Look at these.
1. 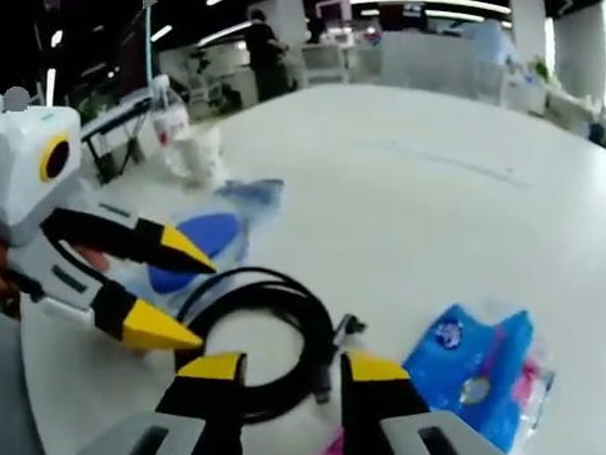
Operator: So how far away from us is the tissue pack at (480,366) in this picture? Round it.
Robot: Estimated at 4 inches.
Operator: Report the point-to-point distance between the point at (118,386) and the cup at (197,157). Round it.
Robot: About 11 inches apart.
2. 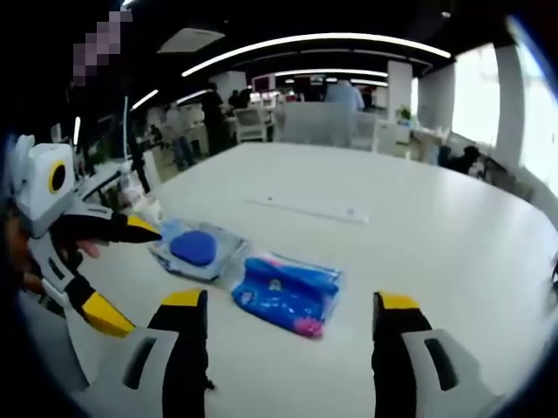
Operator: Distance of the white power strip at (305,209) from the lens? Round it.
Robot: About 16 inches from the camera.
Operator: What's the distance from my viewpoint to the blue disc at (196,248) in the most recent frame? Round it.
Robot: Somewhere near 12 inches.
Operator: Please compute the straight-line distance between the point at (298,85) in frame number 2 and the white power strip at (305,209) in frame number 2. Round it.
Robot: Estimated: 128 inches.
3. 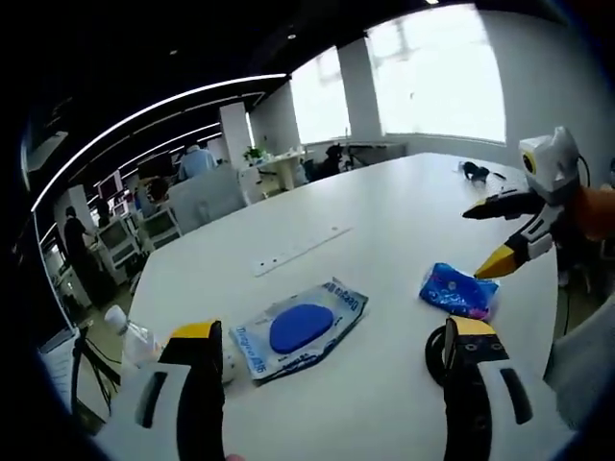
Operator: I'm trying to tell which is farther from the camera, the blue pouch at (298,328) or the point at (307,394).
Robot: My answer is the blue pouch at (298,328).
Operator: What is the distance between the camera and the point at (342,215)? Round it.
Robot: Roughly 26 inches from the viewpoint.
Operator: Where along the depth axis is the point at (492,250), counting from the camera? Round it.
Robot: Roughly 15 inches.
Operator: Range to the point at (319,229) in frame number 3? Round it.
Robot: It's roughly 24 inches from the lens.
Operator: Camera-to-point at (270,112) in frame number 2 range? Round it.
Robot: 118 inches or so.
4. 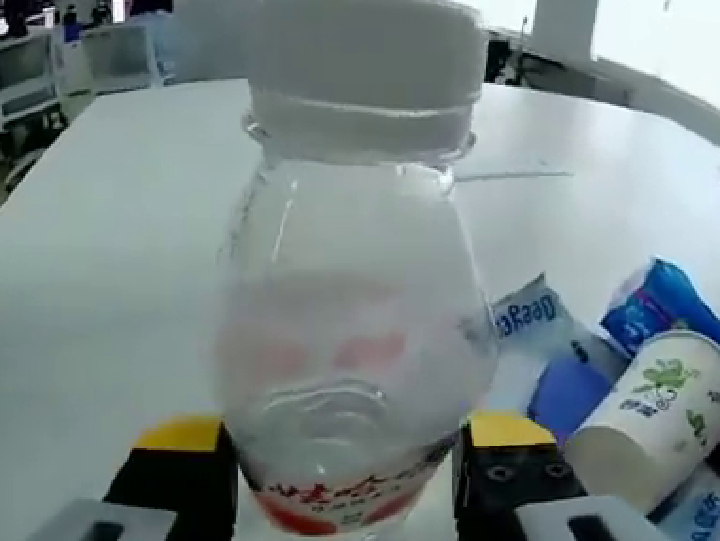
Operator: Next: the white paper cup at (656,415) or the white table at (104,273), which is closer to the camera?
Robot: The white paper cup is in front.
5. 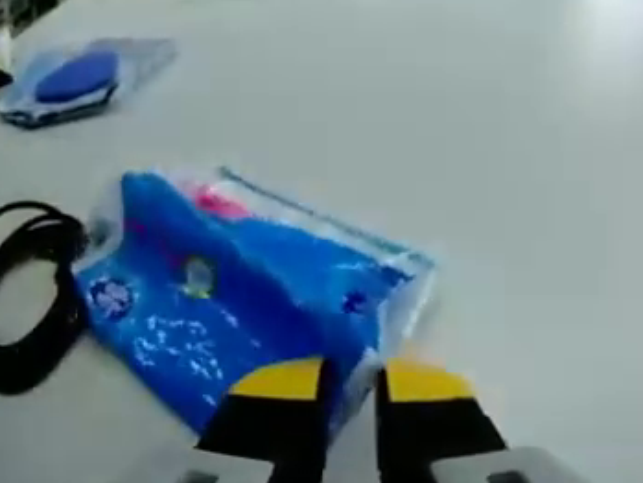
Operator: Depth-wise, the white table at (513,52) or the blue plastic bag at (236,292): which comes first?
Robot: The blue plastic bag.
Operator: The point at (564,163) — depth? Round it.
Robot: About 8 inches from the camera.
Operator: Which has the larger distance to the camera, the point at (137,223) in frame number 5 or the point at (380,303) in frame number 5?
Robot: Probably the point at (137,223) in frame number 5.
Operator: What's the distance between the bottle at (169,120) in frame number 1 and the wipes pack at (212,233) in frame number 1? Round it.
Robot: Around 9 inches, point to point.
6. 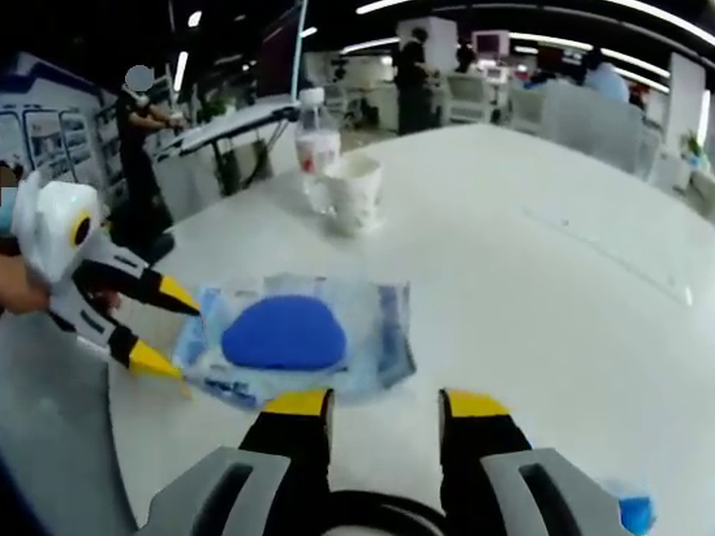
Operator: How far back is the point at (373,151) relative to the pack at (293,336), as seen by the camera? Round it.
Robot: That's about 16 inches.
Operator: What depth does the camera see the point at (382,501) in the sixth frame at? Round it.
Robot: That's 5 inches.
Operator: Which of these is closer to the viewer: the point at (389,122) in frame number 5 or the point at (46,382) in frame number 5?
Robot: I'd say the point at (46,382) in frame number 5.
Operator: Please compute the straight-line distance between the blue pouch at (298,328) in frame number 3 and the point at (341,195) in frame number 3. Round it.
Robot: About 26 inches.
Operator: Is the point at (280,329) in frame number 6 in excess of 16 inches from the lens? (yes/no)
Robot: no
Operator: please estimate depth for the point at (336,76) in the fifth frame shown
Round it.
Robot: Estimated at 10 inches.
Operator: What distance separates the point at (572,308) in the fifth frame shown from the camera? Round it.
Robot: 6 inches, roughly.
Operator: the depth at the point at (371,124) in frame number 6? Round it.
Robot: Close to 169 inches.
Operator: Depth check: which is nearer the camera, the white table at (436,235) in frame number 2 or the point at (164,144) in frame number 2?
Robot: The white table at (436,235) in frame number 2 is in front.
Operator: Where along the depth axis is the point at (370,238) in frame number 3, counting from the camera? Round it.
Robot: Estimated at 20 inches.
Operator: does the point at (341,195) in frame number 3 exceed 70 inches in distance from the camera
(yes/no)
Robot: no
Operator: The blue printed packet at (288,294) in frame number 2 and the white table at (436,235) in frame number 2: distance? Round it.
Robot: I get 13 inches.
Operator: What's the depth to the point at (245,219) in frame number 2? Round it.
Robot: 16 inches.
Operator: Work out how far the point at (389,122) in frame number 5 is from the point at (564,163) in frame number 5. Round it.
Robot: 4 inches
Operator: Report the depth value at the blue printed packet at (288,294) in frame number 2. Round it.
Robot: Looks like 9 inches.
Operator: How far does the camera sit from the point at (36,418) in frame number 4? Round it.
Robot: The point at (36,418) in frame number 4 sits about 6 inches away.
